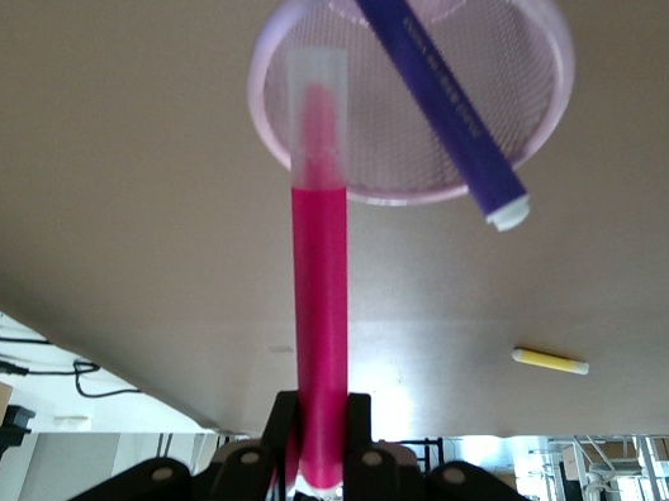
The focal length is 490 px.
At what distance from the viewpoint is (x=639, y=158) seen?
0.29 m

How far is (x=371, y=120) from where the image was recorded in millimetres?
191

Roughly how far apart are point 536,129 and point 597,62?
0.12m

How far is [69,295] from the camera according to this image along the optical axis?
501 mm

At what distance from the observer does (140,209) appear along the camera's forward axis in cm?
35.9

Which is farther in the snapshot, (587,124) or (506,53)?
(587,124)

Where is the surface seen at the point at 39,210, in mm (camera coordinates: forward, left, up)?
(366, 215, 29)

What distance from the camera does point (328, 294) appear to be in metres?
0.13

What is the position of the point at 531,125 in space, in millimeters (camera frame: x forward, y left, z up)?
(142, -58, 37)

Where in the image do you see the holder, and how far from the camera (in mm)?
[534, 130], 141 mm

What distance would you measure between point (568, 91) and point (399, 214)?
222mm

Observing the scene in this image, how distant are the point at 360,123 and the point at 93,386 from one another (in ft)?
2.67

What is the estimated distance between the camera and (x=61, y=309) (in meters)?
0.54

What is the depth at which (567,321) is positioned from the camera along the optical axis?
0.52 m

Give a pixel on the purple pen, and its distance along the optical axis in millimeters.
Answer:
(446, 101), 141 millimeters

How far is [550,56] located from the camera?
12.8 cm

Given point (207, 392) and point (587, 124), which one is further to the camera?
point (207, 392)

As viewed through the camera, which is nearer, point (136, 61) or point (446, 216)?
point (136, 61)

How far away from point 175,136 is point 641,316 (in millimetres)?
487
